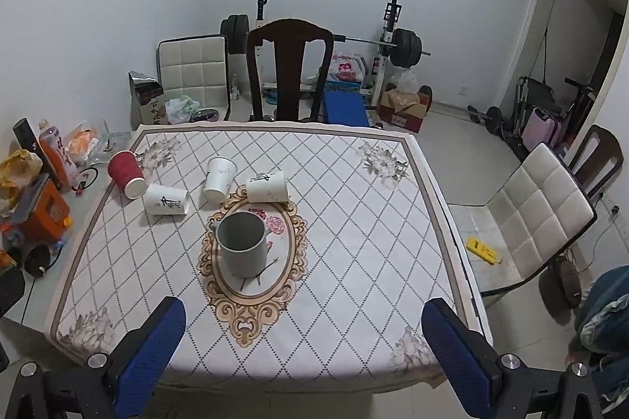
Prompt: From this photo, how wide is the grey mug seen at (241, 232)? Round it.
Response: 8 cm

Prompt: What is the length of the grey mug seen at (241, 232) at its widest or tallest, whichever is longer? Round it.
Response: 12 cm

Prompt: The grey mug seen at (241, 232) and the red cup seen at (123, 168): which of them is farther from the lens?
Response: The red cup

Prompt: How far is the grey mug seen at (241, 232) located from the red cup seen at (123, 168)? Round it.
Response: 37 cm

